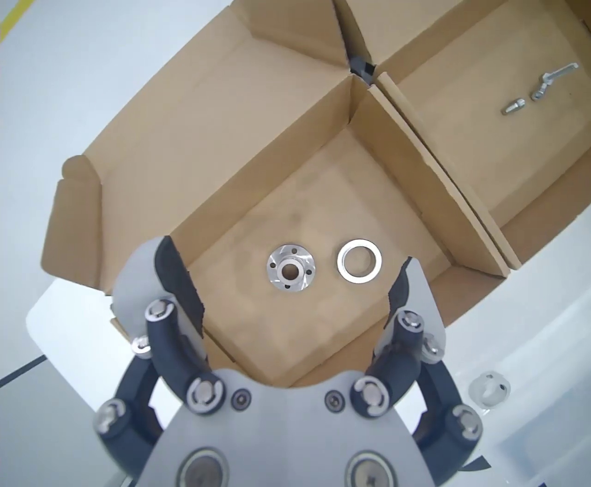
the camera and the point at (239, 94) more than 0.57 meters apart?
Answer: no
Of the white collar at (488, 390) and the small bolt at (515, 107), which is a longer way from the camera? Tell me briefly.
Answer: It's the white collar.
Is the point at (485, 65) further away from the camera than the point at (159, 346)?
Answer: yes
what is distance of the metal flange hub at (291, 268) to the camera
In metres, please. Tell me briefly.
Answer: Maybe 0.259 meters.
For my depth test, please say which of the point at (49, 267) and the point at (503, 130) is the farther object. Tell me briefly.
Answer: It would be the point at (503, 130).
In this photo, does the point at (50, 237) lie less than 0.5 meters from the point the shot was taken from?
Answer: yes
I'd like the distance from the camera to the point at (292, 320). In metres, please. Tell me briefly.
Answer: The camera is 0.271 meters from the point at (292, 320).
Length of the straight line joining the metal flange hub at (291, 268) and the small bolt at (515, 107) in metres? Tell me briefly.
Answer: Best guess: 0.307 meters.
